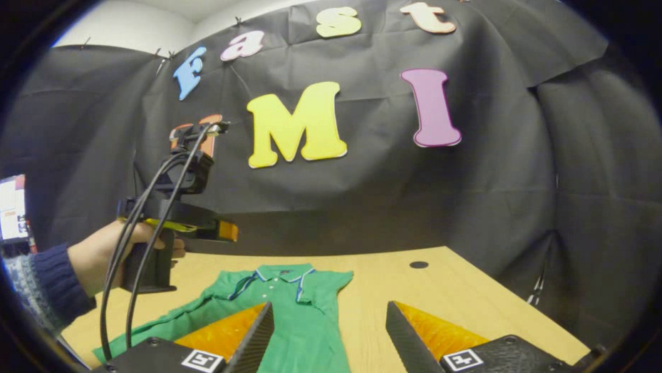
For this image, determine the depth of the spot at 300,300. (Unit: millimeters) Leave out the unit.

407

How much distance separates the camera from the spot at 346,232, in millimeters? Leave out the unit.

728

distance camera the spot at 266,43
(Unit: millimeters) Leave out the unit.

829

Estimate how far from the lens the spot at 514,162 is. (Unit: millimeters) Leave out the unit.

579

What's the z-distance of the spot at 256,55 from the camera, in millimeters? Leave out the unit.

824

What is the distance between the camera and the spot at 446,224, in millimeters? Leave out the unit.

680

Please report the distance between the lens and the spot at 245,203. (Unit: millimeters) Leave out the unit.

752

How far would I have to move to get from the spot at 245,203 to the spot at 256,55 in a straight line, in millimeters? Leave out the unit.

738

